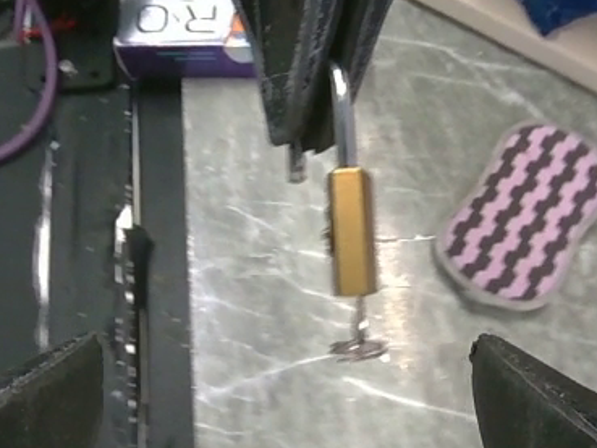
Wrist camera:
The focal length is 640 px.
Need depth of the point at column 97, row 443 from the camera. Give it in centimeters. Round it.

42

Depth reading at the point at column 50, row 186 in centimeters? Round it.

49

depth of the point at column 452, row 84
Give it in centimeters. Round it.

52

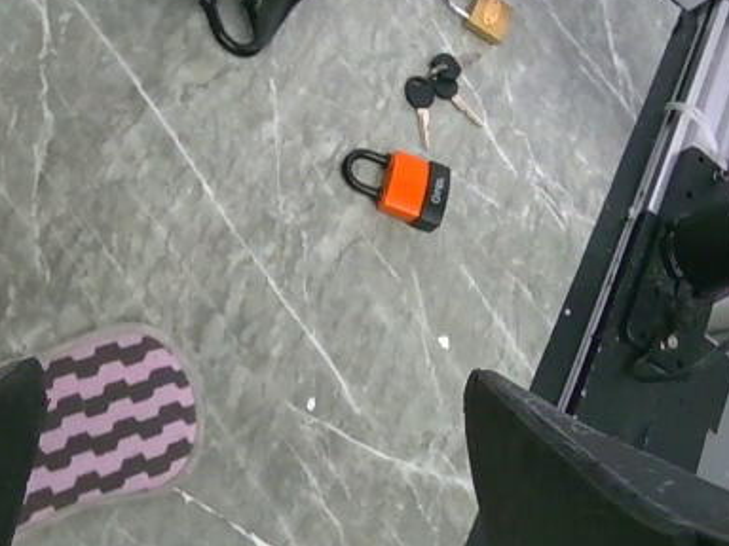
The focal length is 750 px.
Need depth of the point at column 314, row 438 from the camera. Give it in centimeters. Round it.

44

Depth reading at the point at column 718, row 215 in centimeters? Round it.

58

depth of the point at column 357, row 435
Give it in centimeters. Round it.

46

